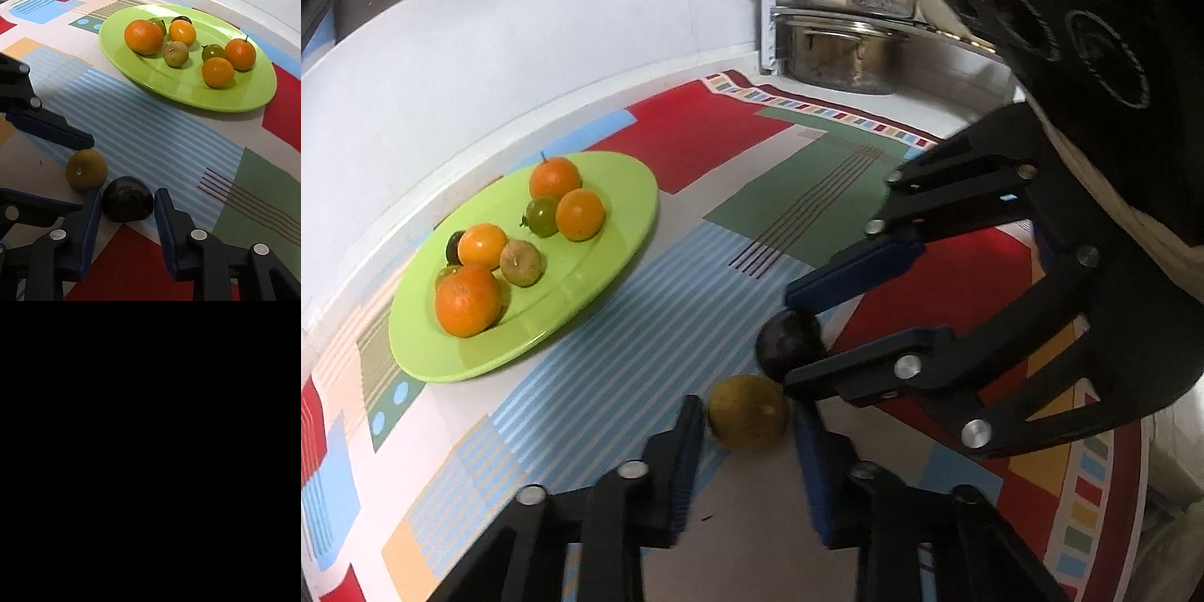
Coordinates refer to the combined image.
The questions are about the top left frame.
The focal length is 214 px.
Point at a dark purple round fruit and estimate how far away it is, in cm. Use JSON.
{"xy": [128, 199], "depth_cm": 11.2}
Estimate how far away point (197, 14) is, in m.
0.274
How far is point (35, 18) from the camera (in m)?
0.274
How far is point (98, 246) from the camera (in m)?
0.117
